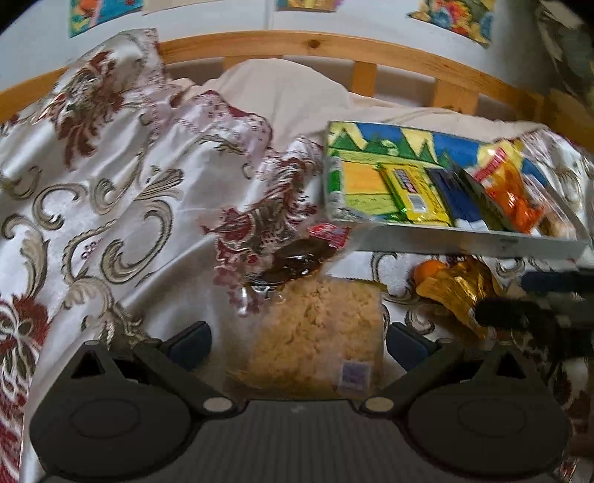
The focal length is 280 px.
Query: Estimate how far from the lens point x=454, y=123 is. Report lengths in cm. Digits only.
Result: 41.9
Query: Estimate depth: point x=267, y=281. Report lengths in cm. Digits only.
Result: 17.1
Query: What is the depth value of point x=348, y=162, in cm? Digits only.
Result: 35.4
Query: Need the closer of point x=367, y=206 and point x=91, y=263 to the camera.
Result: point x=91, y=263
Query: Which has the larger distance to the camera, point x=467, y=96 or point x=333, y=182?
Result: point x=467, y=96
